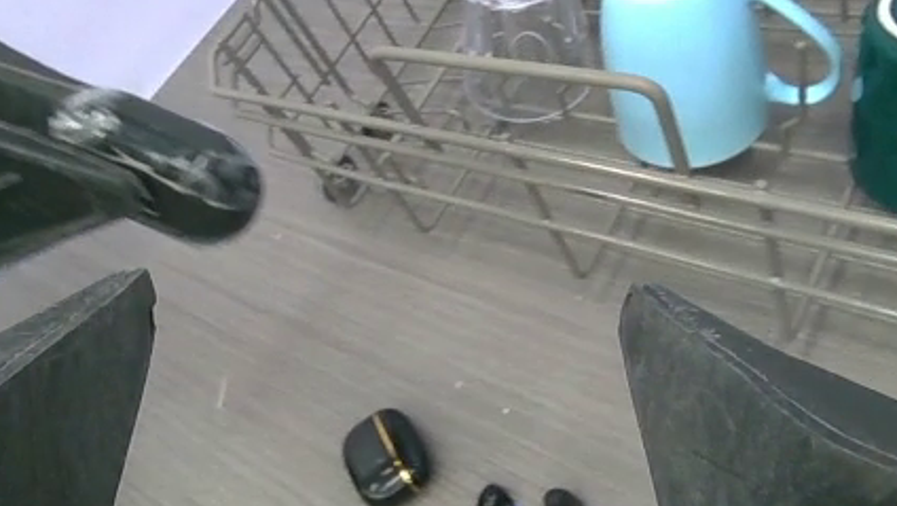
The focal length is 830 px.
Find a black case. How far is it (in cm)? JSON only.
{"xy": [388, 460], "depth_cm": 43.8}
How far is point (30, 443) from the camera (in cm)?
10.2
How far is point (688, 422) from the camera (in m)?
0.12
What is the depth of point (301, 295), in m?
0.57
